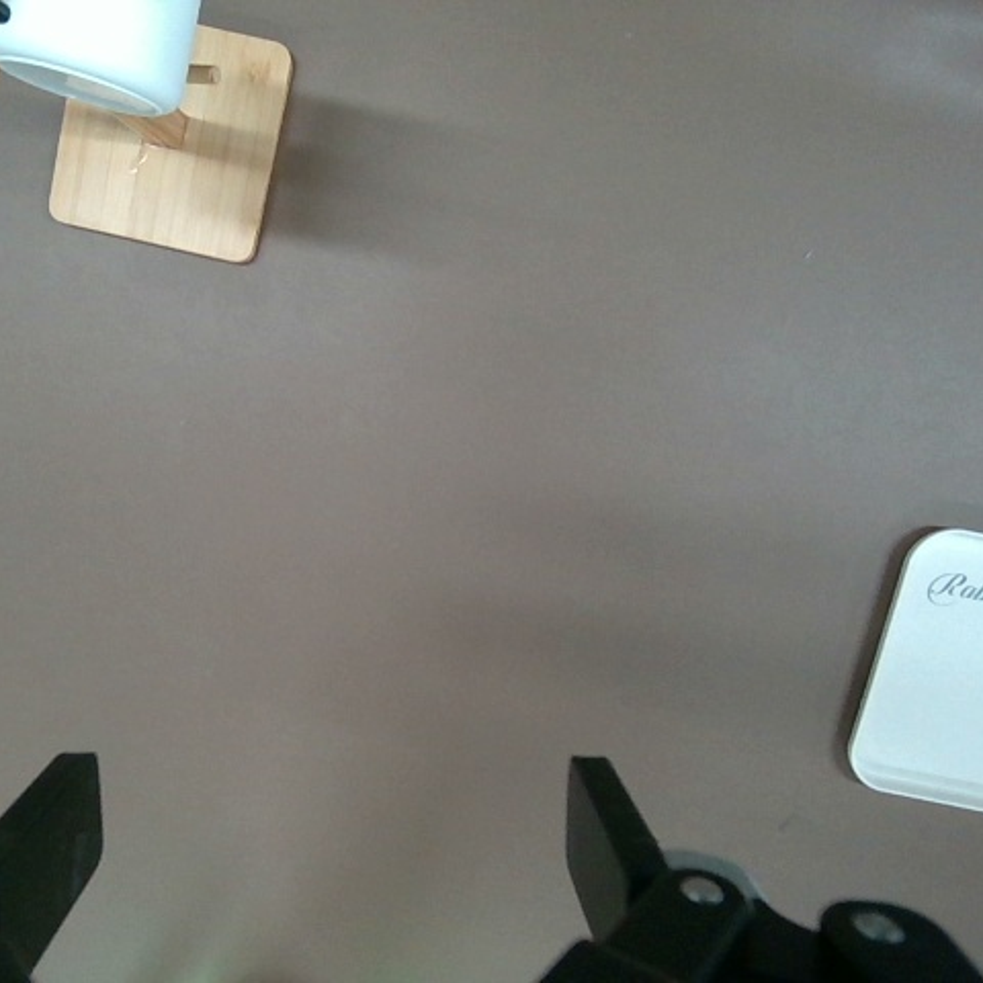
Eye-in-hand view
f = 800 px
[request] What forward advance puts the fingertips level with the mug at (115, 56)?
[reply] 7.2 in
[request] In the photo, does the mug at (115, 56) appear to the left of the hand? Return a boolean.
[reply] true
